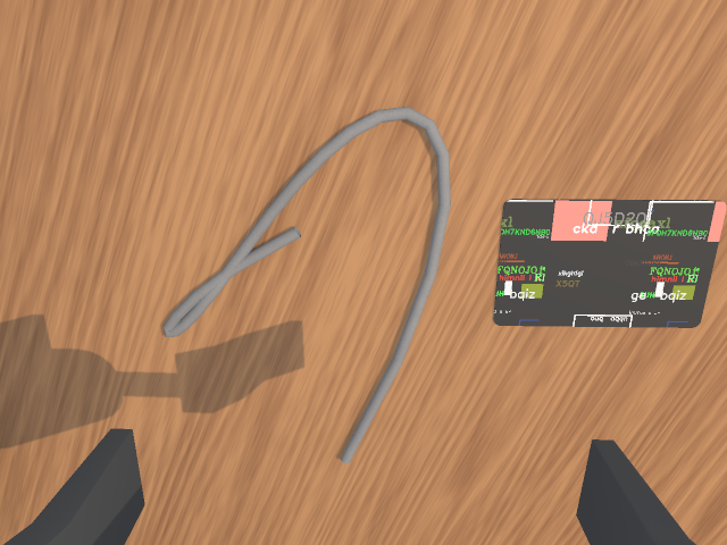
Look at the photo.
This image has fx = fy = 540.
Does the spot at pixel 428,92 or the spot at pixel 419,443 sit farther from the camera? The spot at pixel 419,443
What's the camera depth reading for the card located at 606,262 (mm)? 216 mm
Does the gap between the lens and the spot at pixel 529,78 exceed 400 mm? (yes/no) No
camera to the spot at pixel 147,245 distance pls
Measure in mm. 219 mm
